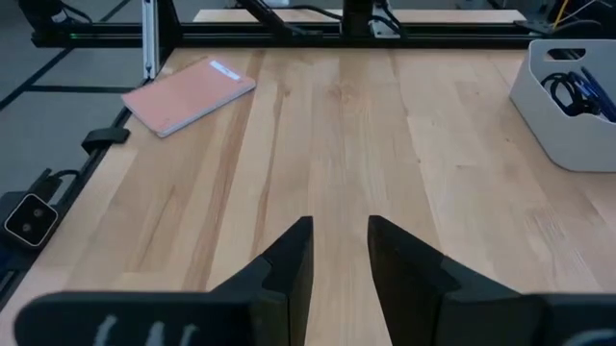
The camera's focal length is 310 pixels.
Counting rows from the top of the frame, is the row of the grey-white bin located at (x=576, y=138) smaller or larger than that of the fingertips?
smaller
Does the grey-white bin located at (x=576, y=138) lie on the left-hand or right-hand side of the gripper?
right
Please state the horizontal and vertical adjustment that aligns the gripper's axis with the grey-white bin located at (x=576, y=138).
right 0.293m / down 0.030m
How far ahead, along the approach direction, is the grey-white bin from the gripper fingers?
0.249m
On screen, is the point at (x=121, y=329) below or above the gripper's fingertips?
below
